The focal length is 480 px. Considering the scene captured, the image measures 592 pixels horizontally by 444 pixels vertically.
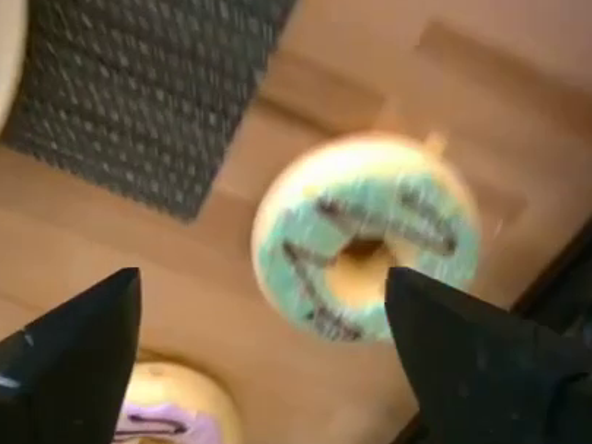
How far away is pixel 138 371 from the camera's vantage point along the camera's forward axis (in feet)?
0.758

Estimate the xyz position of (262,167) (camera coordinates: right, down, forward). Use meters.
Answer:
(-0.014, -0.021, 0.186)

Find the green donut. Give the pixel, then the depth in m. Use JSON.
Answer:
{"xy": [364, 257], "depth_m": 0.192}

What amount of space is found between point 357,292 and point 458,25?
0.332 feet

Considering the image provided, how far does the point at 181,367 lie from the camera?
23.7cm

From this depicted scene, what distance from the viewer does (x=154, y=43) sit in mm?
159

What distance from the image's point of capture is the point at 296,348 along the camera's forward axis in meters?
0.236

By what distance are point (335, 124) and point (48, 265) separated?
140 mm

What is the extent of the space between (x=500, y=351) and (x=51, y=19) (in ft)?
0.537

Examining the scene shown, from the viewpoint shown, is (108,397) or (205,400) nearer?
(108,397)

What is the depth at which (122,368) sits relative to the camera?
86 millimetres

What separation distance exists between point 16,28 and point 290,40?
0.310ft

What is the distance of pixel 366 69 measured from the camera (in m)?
0.171

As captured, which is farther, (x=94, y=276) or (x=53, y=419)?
(x=94, y=276)

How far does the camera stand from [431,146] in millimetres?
189

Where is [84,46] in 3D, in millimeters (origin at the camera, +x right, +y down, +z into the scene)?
(-74, -62, 157)

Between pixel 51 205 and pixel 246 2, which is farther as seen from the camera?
pixel 51 205

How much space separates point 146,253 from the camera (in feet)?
0.666
